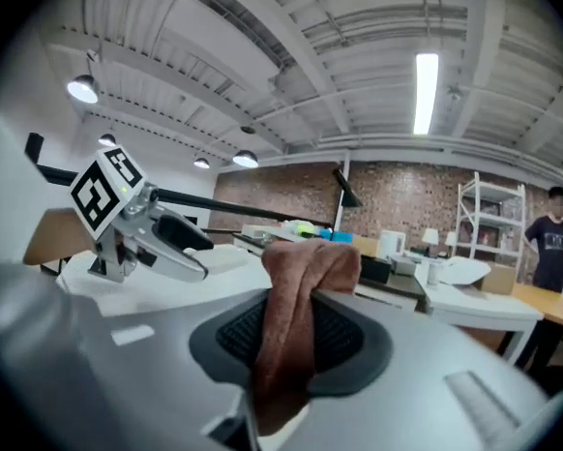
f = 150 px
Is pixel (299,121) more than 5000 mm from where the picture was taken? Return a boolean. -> false
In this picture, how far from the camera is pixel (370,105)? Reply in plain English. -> From the viewpoint of this photo, pixel (370,105) is 170.1 cm away.
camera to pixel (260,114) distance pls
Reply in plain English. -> Pixel (260,114) has a depth from the camera of 269.4 cm.
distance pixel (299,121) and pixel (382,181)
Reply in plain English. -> The direct distance between pixel (299,121) and pixel (382,181) works out to 195.3 cm.
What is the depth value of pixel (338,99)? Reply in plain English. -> Measured from the camera, pixel (338,99) is 169.6 cm away.
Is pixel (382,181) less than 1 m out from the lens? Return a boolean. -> false
